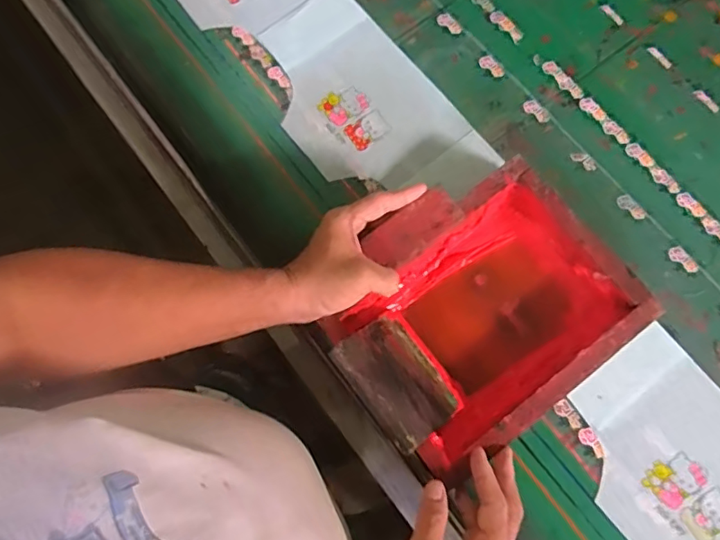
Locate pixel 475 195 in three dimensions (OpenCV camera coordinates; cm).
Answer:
(11.8, -7.5, 55.0)

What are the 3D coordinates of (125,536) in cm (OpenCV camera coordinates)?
(-12.6, 14.3, 29.4)

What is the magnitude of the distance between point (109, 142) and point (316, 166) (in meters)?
1.786

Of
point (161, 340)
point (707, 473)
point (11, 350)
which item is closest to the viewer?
point (11, 350)

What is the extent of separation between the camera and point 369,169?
62.3 centimetres

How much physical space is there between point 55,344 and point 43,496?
0.172 meters

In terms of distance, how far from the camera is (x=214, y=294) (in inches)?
18.52

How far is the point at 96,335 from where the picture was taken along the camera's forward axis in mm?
428

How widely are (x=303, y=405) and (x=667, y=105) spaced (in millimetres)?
1032

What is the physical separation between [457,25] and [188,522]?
60.6cm

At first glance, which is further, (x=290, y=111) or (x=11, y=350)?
(x=290, y=111)

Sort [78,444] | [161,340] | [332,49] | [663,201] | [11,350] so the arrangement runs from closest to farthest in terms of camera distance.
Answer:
[78,444] → [11,350] → [161,340] → [663,201] → [332,49]

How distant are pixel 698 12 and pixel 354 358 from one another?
0.588 m

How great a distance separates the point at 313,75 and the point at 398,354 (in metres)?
0.356

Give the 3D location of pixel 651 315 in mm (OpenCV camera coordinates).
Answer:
(275, 43, 509)

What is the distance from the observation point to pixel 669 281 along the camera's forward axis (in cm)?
56.9

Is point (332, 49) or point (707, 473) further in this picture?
point (332, 49)

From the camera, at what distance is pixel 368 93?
2.109 ft

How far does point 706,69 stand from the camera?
0.627 m

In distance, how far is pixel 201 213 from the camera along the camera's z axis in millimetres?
645

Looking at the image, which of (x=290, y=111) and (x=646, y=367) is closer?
(x=646, y=367)

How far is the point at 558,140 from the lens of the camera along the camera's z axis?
0.618m

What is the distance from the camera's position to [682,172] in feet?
1.964
